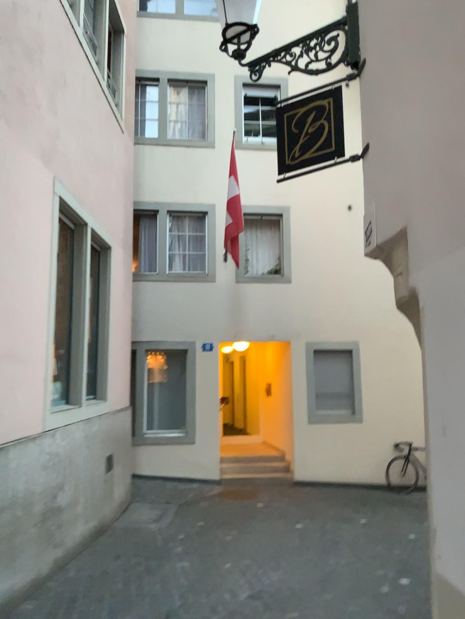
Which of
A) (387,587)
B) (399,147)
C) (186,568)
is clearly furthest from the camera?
(186,568)

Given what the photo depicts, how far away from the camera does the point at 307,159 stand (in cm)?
345

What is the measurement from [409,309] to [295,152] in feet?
4.99

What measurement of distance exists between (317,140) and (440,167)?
1477 millimetres

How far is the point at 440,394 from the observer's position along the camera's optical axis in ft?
6.88

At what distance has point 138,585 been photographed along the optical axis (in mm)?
4141

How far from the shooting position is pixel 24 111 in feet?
13.5

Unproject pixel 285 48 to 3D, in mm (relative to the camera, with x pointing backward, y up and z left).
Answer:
(-3729, 1844, -393)

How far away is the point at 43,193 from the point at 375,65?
2901 millimetres

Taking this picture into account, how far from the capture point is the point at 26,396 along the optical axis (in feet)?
13.3

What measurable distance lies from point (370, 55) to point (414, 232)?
50.6 inches

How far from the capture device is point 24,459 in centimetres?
404

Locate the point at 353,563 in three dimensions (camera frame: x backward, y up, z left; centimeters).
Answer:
(-480, -243, -114)

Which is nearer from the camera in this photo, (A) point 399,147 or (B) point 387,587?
(A) point 399,147

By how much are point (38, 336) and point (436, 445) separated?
126 inches

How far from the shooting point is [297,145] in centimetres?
352

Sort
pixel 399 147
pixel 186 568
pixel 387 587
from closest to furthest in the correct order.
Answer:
pixel 399 147
pixel 387 587
pixel 186 568

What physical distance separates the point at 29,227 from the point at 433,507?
3505 mm

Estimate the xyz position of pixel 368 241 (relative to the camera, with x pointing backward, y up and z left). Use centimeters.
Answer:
(-298, 35, -79)

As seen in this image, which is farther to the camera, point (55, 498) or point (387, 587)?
point (55, 498)

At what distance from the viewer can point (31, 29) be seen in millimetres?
4270

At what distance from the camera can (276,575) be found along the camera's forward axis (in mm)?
4434

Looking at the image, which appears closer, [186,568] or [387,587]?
[387,587]
